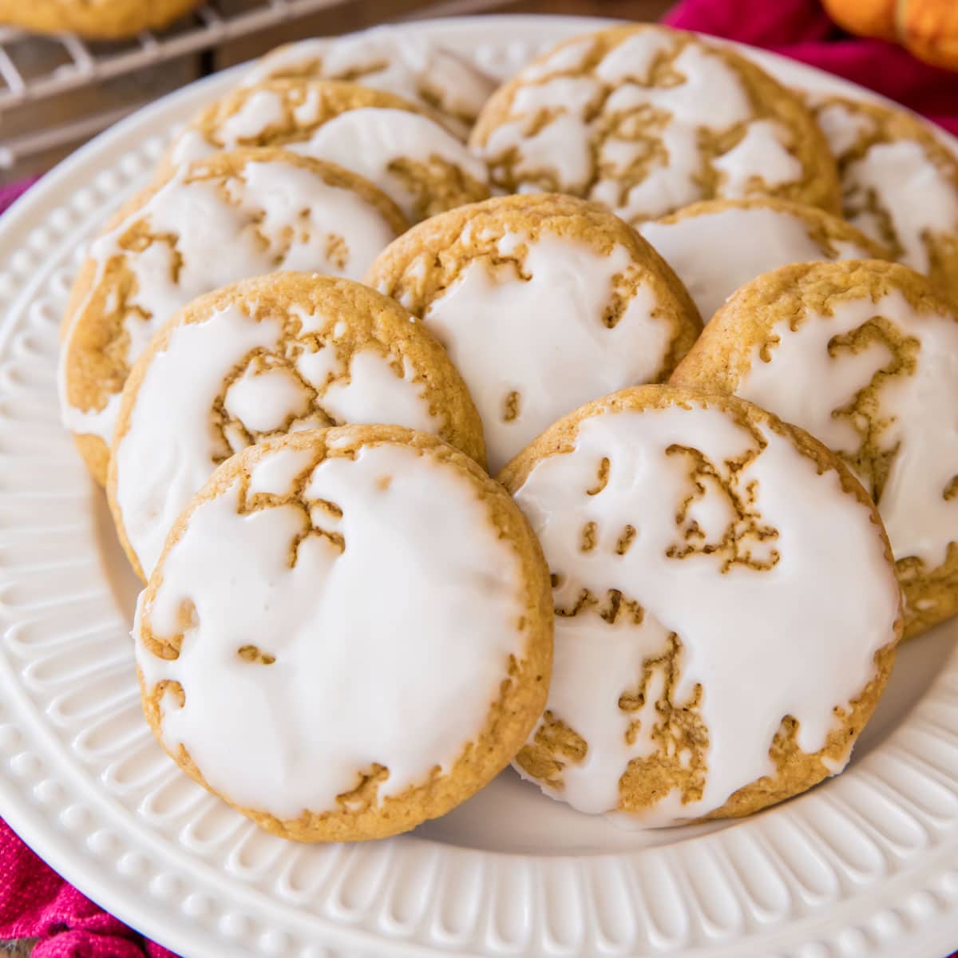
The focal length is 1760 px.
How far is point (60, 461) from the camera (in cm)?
33.7
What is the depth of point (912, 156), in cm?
36.1
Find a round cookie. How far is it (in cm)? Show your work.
Pixel: (702, 604)
Edge pixels: (683, 389), (722, 815)
Span in the image = sqrt((722 - 683)^2 + (815 - 389)^2) = 428 px
Physical span: about 6.7 cm
Distance from the camera = focal length * physical span / span in the image = 1760 * 6.7 / 428 = 27.6 cm
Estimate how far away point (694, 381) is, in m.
0.290
